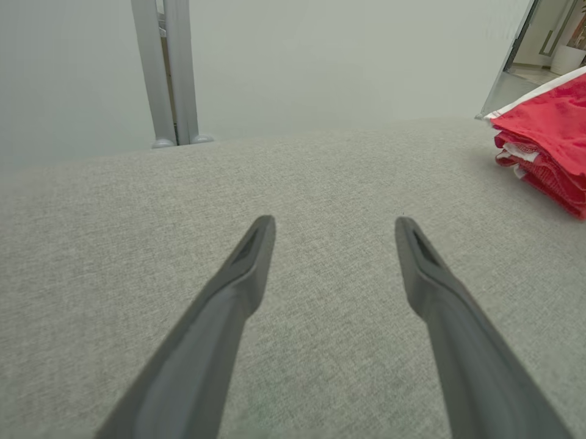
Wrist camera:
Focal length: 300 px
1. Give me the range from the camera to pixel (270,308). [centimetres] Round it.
16 centimetres.
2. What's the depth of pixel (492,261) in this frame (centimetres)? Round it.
The depth is 20 centimetres.
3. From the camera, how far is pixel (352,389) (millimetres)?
The camera is 132 millimetres from pixel (352,389).
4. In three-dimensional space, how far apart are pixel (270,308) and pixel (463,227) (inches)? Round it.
About 7 inches, straight-line.
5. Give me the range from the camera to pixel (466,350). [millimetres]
It's roughly 60 millimetres from the lens.
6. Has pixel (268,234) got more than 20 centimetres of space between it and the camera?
no
